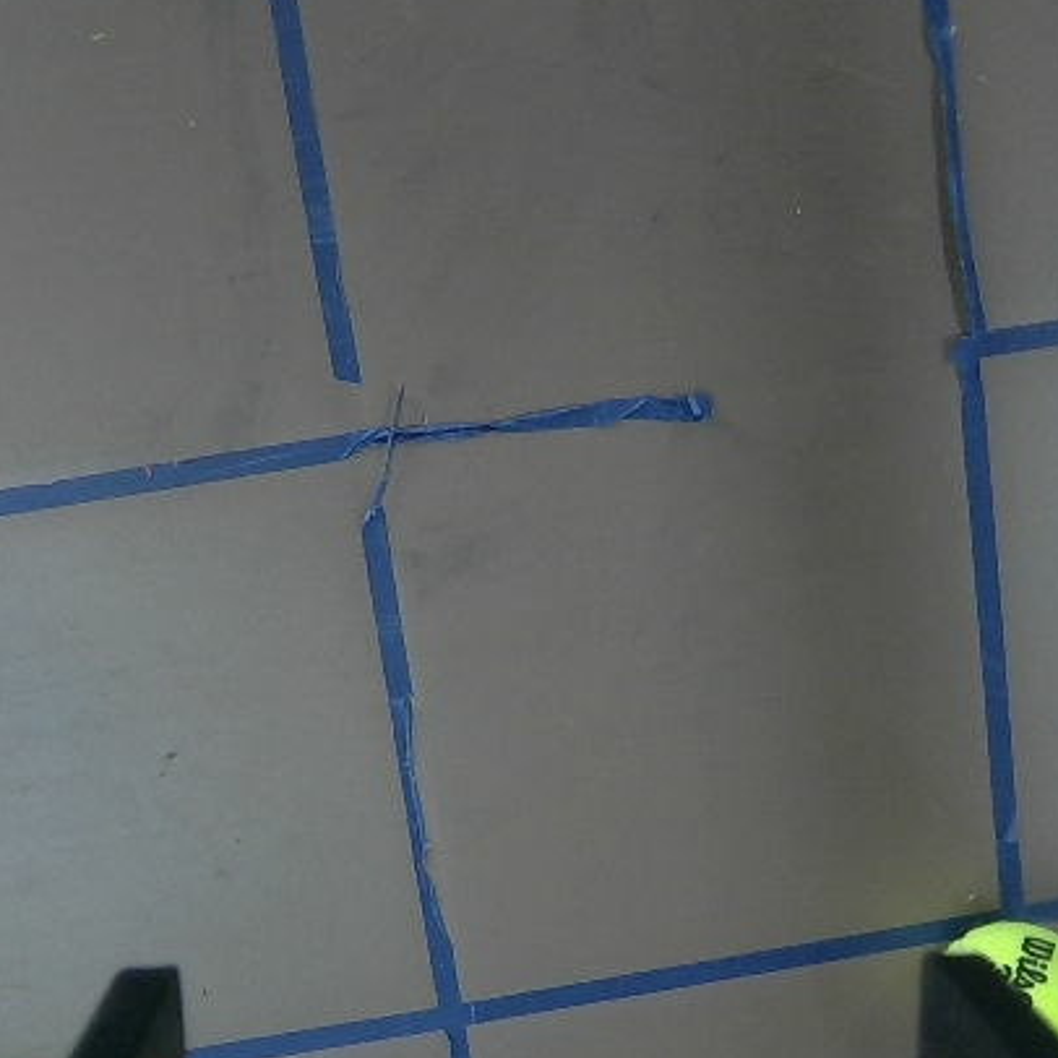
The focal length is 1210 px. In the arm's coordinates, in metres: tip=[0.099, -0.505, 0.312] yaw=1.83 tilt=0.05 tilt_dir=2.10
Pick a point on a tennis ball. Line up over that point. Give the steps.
Tennis ball: at (1048, 965)
Where the gripper would land: (450, 628)
Error right in the picture ≈ 0.221 m
Error up in the picture ≈ -0.129 m
Picture right, in the arm's axes = (cos(yaw), sin(yaw)) = (cos(1.83), sin(1.83)) = (-0.256, 0.967)
Picture up, in the arm's axes = (-sin(yaw), cos(yaw)) = (-0.967, -0.256)
Move = error right × picture right + error up × picture up = 0.221 × (-0.256, 0.967) + (-0.129) × (-0.967, -0.256) = (0.068, 0.247) m
Target = tip + move = (0.099, -0.505) + (0.068, 0.247) = (0.167, -0.258) m
Length of the move = √(0.068² + 0.247²) = 0.256 m
Lined up already (within 0.02 m)? 0.256 ≥ 0.02, so no
